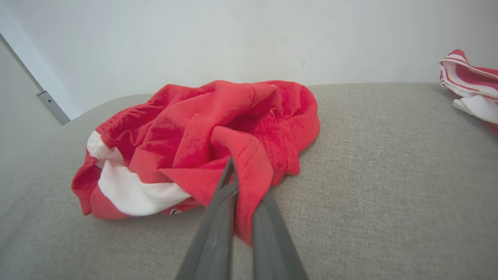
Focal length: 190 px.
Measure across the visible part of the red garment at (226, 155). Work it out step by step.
Physical size ~ 21.1 cm
Endpoints: (93, 131), (299, 168)
Size in pixels = sqrt((299 - 93)**2 + (168 - 131)**2) = 209 px
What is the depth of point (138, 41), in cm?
59.9
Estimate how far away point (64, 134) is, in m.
0.379
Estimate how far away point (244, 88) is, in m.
0.163
